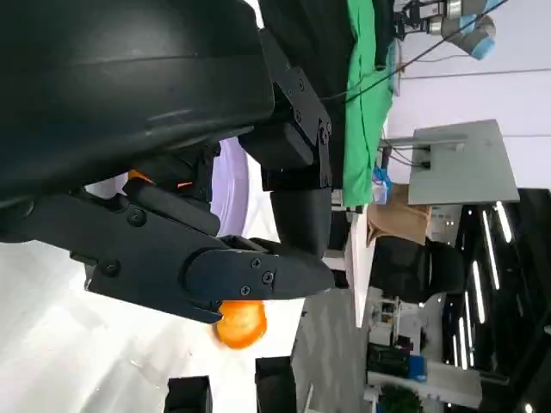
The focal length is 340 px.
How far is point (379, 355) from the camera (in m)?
6.024
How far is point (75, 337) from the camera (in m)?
0.229
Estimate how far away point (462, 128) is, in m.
1.405
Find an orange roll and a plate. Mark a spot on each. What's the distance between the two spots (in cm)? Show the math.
Orange roll: pixel (239, 323), depth ≈ 38.7 cm
Plate: pixel (234, 181), depth ≈ 40.5 cm
Gap across the image ≈ 16.4 cm
Depth gap = 40.5 − 38.7 = 1.8 cm
Straight-line distance = √(gap across the image² + depth gap²) = √(16.4² + 1.8²) = 16.5 cm
